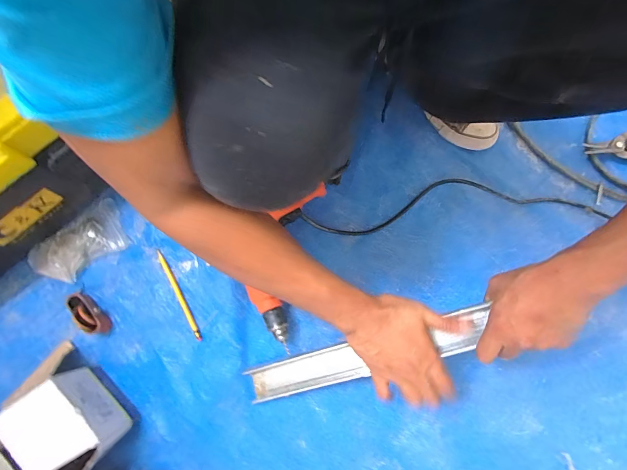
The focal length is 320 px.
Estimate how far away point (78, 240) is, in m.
0.517
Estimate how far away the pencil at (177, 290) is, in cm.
52.0
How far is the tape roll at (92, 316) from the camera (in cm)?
49.2
